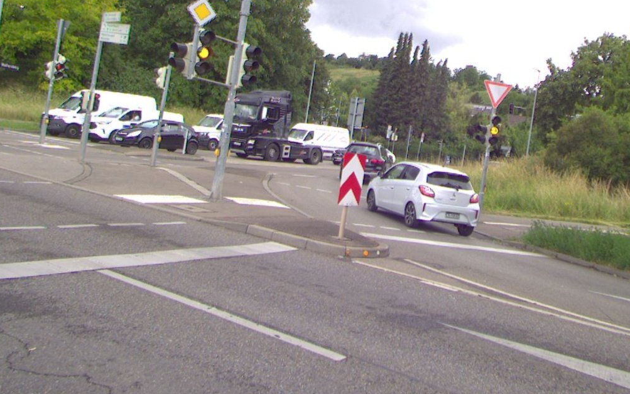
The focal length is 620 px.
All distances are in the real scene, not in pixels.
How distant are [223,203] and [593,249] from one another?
294 inches

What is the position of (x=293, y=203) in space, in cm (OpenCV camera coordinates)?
(-48, 12, 1485)

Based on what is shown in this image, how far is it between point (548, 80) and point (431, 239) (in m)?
34.5

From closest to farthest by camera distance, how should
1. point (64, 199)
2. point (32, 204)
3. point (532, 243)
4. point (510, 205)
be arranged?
point (32, 204) → point (64, 199) → point (532, 243) → point (510, 205)

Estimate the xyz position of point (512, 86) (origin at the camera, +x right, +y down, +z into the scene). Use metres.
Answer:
(5.67, -3.04, 17.14)

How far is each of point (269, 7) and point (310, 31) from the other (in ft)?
19.2

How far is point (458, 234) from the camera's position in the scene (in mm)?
14645

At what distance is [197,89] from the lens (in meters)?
56.4

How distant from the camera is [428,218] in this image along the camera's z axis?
43.9 feet

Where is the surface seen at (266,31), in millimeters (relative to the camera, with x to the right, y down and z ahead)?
(-4562, -15399, 59629)

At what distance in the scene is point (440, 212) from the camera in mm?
13359

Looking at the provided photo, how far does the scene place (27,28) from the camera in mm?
48164

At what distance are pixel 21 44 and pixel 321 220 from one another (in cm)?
4309

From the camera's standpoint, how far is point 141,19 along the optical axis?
203 feet

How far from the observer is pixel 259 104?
33.0m

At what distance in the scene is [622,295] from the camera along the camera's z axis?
8.84 metres

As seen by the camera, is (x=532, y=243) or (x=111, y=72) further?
(x=111, y=72)

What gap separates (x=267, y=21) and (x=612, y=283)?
53.1 m

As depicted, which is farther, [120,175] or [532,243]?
[120,175]

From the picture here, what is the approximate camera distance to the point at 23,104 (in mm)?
43899

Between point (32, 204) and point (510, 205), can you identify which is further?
point (510, 205)

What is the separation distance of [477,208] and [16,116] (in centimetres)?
3384

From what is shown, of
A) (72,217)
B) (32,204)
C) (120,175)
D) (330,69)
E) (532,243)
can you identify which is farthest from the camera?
(330,69)
